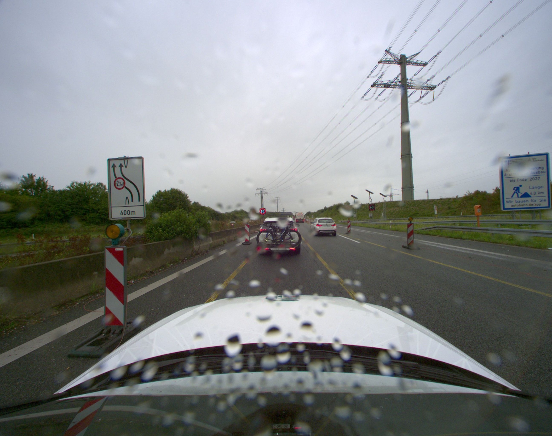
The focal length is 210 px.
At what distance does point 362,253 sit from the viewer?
8616 millimetres

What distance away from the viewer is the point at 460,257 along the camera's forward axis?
24.3ft

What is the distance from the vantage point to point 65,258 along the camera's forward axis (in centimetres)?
407

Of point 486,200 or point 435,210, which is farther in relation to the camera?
point 435,210

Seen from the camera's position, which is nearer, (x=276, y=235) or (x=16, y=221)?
(x=276, y=235)

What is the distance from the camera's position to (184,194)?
229 feet

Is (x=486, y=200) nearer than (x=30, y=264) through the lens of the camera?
No

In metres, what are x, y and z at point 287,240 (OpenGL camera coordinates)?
(0.30, -0.94, -8.19)

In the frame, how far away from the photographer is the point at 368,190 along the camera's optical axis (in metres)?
36.7

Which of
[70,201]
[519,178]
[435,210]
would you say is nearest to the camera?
[519,178]

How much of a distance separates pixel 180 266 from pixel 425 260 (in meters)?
8.19

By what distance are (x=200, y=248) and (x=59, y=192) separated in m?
56.7

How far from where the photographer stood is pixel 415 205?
2304 inches

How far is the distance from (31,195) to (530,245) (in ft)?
254

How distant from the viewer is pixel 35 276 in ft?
11.4

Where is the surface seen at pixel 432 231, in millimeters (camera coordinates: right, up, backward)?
(12301, -1147, -16601)

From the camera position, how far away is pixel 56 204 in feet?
141

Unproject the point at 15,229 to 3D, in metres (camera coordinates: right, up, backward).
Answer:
(-48.22, -2.23, -37.74)

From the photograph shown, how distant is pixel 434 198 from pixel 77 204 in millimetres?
88733

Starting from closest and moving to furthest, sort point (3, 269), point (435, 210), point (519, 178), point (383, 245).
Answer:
point (3, 269), point (383, 245), point (519, 178), point (435, 210)

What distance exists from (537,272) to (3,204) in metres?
66.6

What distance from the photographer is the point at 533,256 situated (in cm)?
735

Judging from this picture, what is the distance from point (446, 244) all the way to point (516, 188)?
1174 cm
